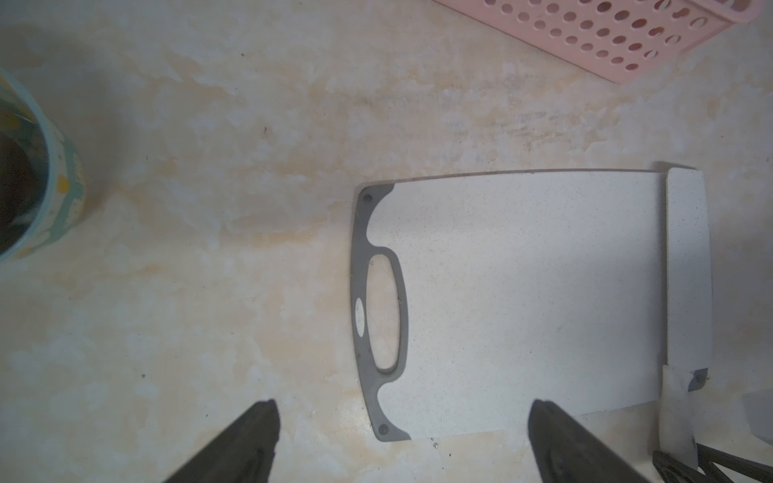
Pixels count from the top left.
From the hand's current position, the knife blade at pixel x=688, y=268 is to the right.
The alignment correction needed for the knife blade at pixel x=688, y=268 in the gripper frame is 28.7 centimetres to the right and 4.5 centimetres down.
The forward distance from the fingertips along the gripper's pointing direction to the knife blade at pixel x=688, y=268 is 16.1 centimetres.
